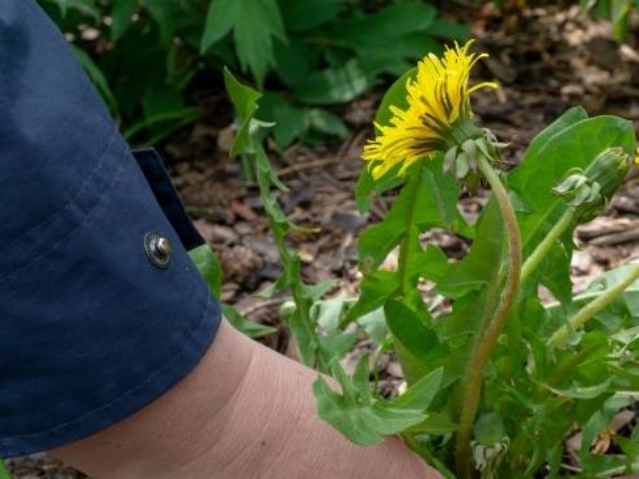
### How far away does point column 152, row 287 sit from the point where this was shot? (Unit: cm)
About 47.9cm.

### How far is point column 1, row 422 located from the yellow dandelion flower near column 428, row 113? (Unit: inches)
About 5.3in.

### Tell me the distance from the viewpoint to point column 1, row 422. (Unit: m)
About 0.480m.

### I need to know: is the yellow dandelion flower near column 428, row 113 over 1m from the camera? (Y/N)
N.

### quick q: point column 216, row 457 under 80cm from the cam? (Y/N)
Y.

